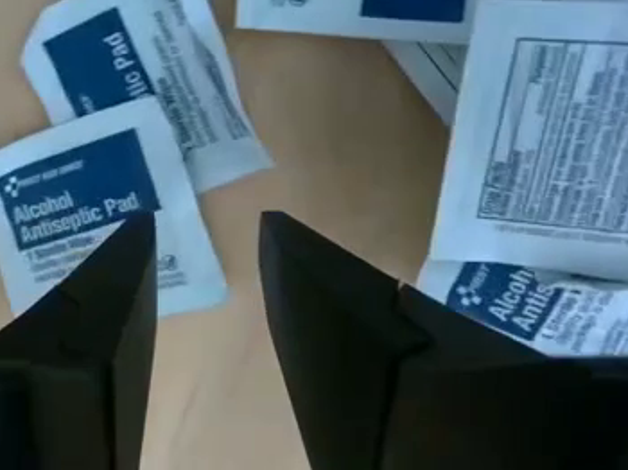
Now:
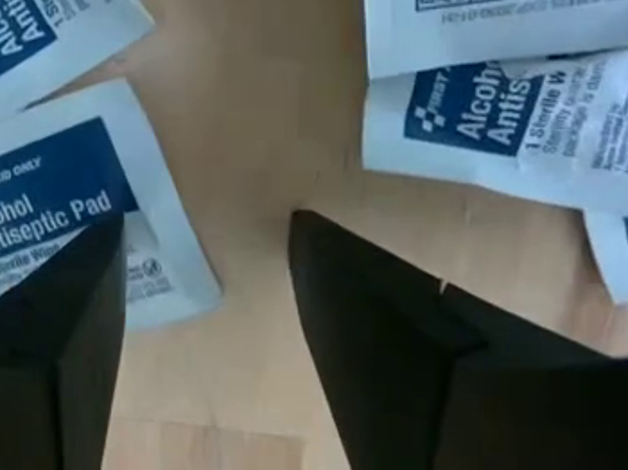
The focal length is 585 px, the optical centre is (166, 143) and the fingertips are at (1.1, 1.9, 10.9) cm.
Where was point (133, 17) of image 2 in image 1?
[254, 155]
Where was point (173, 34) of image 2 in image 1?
[283, 175]
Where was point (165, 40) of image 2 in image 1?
[275, 177]
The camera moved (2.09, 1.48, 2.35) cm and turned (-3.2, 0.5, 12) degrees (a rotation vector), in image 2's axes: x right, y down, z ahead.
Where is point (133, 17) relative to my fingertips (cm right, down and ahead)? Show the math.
Same point in image 1: (254, 155)
Lens distortion: small
Without the rotation = (254, 155) rotated by (3.2, -0.5, -12) degrees = (246, 105)
Shift in x = 246 - 133 = 113 px
Pixels from centre = 246 - 166 = 80 px
Depth = (focal length · move right - pixels from centre · move ahead) / shift = (585 · 2.09 - 80 · 2.35) / 113 = (1222.65 - 188) / 113 = 1034.65 / 113 = 9.2 cm
Right of the camera = (x - centre x) · depth / focal length = (133 - 166) · 9.2 / 585 = -0.5 cm
Down from the camera = (y - centre y) · depth / focal length = (17 - 143) · 9.2 / 585 = -2.0 cm
Offset = (right, down, depth) - fingertips = (-0.5, -2.0, 9.2) - (1.1, 1.9, 10.9) = (-1.6, -3.9, -1.7) cm
Would the fingertips close on that exact spot? no
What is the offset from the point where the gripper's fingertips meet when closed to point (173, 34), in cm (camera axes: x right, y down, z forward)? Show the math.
Same point in image 1: (283, 175)
Lens distortion: small
Without the rotation = (283, 175) rotated by (3.2, -0.5, -12) degrees = (278, 118)
Shift in x = 278 - 173 = 105 px
Pixels from centre = 278 - 166 = 112 px
Depth = (focal length · move right - pixels from centre · move ahead) / shift = (585 · 2.09 - 112 · 2.35) / 105 = (1222.65 - 263.2) / 105 = 959.45 / 105 = 9.1 cm
Right of the camera = (x - centre x) · depth / focal length = (173 - 166) · 9.1 / 585 = 0.1 cm
Down from the camera = (y - centre y) · depth / focal length = (34 - 143) · 9.1 / 585 = -1.7 cm
Offset = (right, down, depth) - fingertips = (0.1, -1.7, 9.1) - (1.1, 1.9, 10.9) = (-1.0, -3.6, -1.8) cm
Would the fingertips close on that exact spot? no
